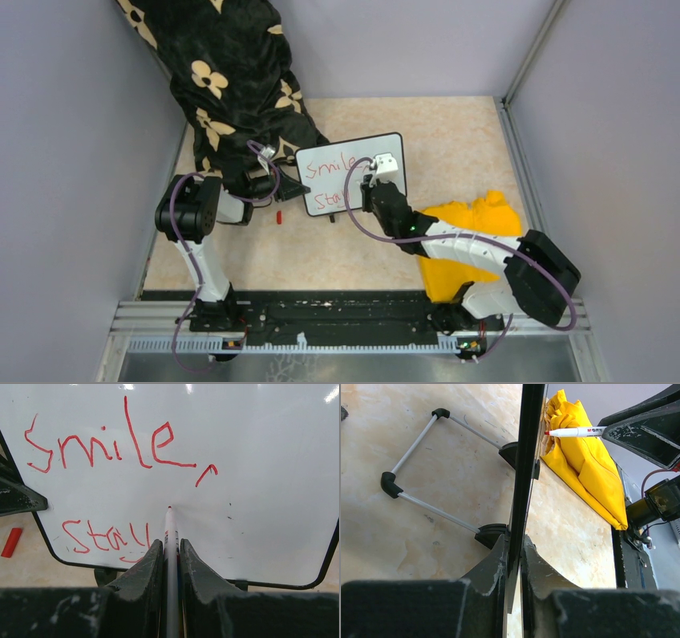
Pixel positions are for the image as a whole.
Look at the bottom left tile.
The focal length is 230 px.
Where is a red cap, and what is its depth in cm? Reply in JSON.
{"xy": [11, 541], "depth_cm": 31.4}
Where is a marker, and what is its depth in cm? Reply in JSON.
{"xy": [169, 527], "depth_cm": 16.7}
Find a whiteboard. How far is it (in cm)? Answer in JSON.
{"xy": [283, 453], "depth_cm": 16.6}
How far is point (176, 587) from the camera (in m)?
0.104
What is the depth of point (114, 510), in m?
0.224
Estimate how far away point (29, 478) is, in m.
0.224
